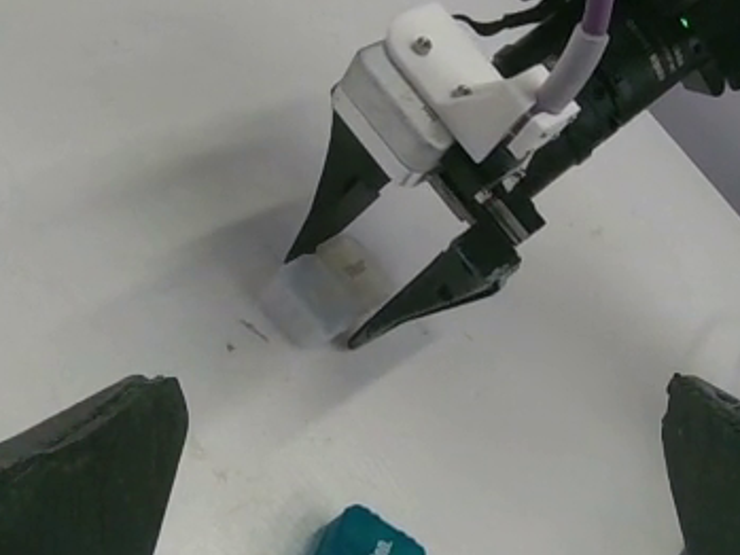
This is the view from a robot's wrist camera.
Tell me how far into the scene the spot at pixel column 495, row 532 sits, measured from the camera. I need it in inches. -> 15.5in.
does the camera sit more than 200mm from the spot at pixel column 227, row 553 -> Yep.
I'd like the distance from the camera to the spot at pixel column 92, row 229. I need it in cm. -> 37.1cm.
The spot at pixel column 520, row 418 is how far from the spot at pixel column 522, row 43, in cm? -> 20.3cm.
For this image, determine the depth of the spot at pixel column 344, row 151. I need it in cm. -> 35.1cm.
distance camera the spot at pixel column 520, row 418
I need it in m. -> 0.444m.
